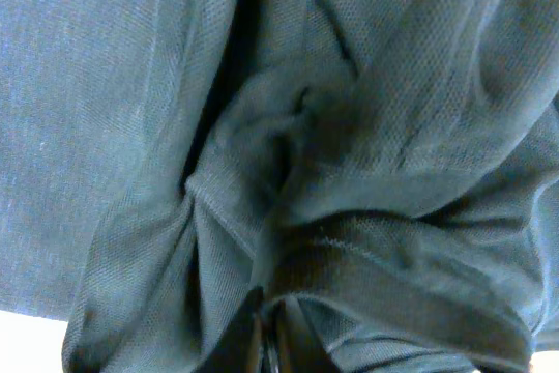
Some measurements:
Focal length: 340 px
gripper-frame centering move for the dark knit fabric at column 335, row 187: Right 1.9cm / up 2.9cm.
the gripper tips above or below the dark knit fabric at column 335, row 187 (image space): Below.
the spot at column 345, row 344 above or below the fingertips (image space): Below.
